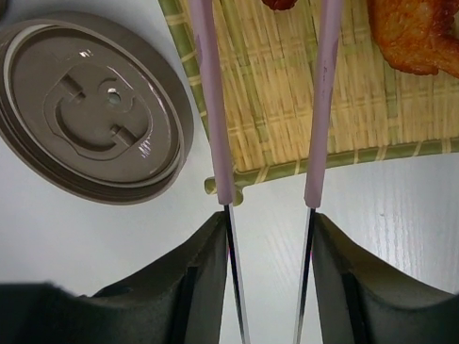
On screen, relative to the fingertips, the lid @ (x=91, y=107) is higher.
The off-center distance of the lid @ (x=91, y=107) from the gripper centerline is 10.5 centimeters to the left.
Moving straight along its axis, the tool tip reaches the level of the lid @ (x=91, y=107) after 8.7 centimeters.
